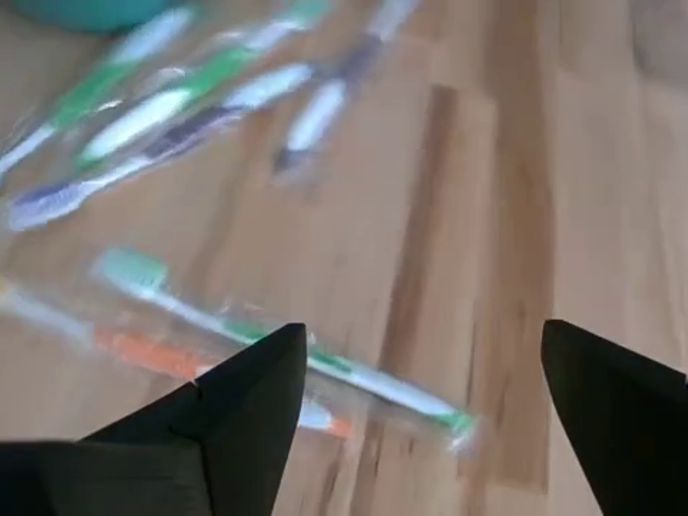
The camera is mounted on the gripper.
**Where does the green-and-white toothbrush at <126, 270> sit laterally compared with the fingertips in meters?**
0.135 meters left

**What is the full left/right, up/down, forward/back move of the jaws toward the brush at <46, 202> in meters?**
0.178 meters left, then 0.002 meters up, then 0.123 meters forward

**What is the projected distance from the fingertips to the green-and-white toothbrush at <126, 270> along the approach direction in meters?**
about 0.107 meters

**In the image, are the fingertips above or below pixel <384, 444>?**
above

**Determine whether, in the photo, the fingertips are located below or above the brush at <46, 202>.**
below

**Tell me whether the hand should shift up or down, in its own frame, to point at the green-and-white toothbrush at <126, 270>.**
down

